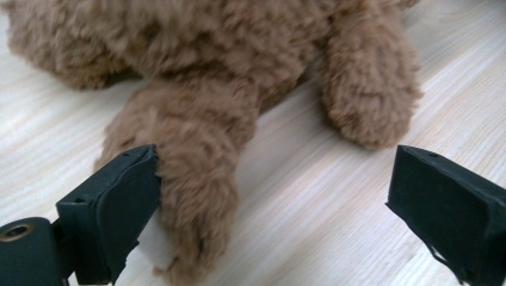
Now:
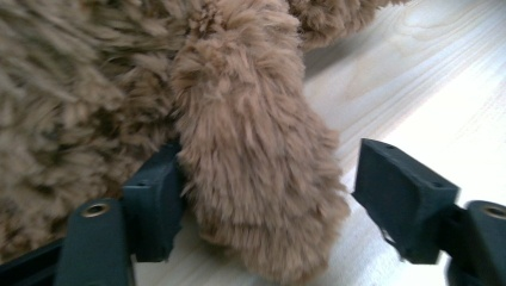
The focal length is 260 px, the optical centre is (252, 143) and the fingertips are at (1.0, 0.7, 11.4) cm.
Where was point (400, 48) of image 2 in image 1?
[429, 27]
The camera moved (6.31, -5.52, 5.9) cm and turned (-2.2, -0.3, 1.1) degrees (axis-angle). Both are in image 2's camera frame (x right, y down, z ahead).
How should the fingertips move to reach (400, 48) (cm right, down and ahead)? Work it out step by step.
Match in image 1: (429, 27)
Lens distortion: small
With the camera's turn undone = (429, 27) rotated by (2.2, 0.3, -1.1) degrees = (432, 11)
Shift in y = 11 - 48 = -37 px
Pixels from centre = 11 - 143 = -132 px
Depth = (focal length * move down - pixels from centre * move ahead) / shift = (260 * (-5.52) - (-132) * 5.9) / (-37) = (-1435.2 - (-778.8)) / (-37) = -656.4 / (-37) = 17.7 cm
Right of the camera = (x - centre x) * depth / focal length = (400 - 252) * 17.7 / 260 = 10.1 cm
Down from the camera = (y - centre y) * depth / focal length = (48 - 143) * 17.7 / 260 = -6.5 cm
From the fingertips = (right, down, depth) - fingertips = (10.1, -6.5, 17.7) - (1.0, 0.7, 11.4) = (9.1, -7.2, 6.3) cm
Would the fingertips close on that exact spot? no
